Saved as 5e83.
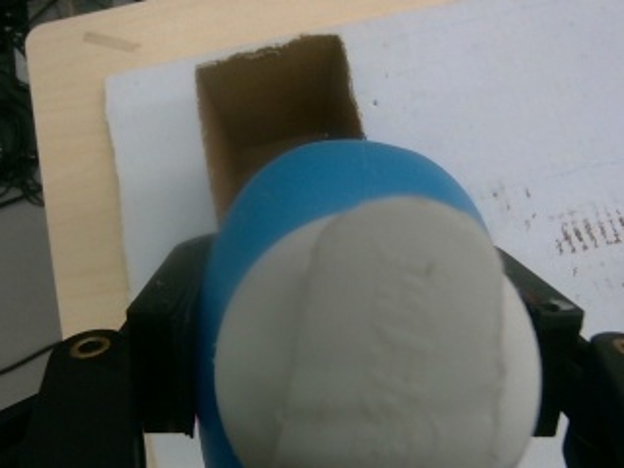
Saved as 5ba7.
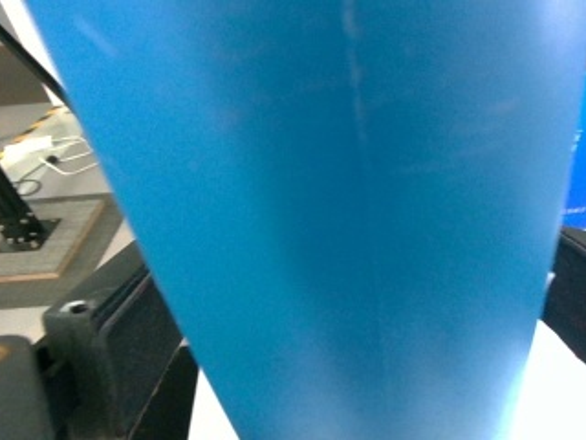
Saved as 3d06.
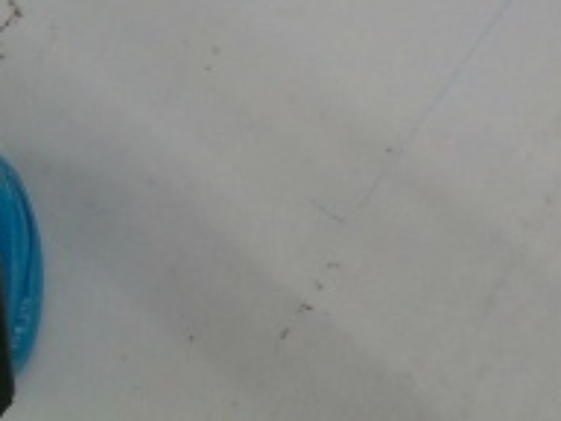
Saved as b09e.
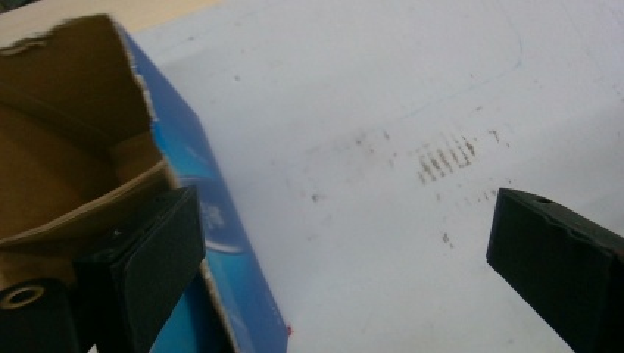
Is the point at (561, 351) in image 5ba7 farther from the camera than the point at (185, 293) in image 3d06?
yes
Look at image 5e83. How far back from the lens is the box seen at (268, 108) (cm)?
34.1 cm
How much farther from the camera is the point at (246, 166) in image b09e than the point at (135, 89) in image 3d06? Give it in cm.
8.6 cm
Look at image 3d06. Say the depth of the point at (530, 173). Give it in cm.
23.9 cm
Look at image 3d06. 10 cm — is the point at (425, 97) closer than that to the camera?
no
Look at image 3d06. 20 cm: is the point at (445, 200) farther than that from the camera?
yes
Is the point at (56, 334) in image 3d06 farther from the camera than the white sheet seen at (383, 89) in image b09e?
no
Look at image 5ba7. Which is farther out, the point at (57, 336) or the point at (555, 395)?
the point at (555, 395)
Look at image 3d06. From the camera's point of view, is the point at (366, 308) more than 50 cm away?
no
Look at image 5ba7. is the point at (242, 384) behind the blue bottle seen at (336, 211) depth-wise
yes
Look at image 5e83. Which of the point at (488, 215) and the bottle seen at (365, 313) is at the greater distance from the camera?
the point at (488, 215)
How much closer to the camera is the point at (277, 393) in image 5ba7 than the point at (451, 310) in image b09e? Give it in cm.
26.2 cm
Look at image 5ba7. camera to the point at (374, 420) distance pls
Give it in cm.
6.4 cm
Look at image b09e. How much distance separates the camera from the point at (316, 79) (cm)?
34.7 cm
